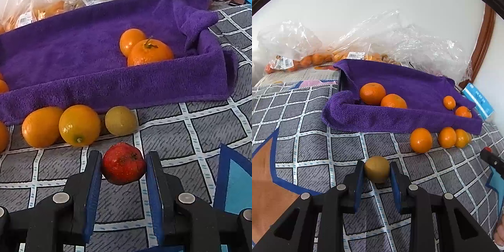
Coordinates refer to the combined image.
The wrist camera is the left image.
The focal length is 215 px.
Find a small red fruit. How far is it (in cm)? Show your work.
Position in the image: (123, 167)
Endpoints: (114, 144), (129, 183)
Size in pixels = sqrt((129 - 114)^2 + (183 - 144)^2) = 42 px
True size: about 2.2 cm
Distance from the camera = focal length * true size / size in pixels = 215 * 2.2 / 42 = 11.3 cm
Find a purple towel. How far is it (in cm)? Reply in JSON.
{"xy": [85, 47], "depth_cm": 28.3}
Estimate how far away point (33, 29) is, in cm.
33.5
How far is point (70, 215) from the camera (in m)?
0.072
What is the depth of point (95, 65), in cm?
24.2
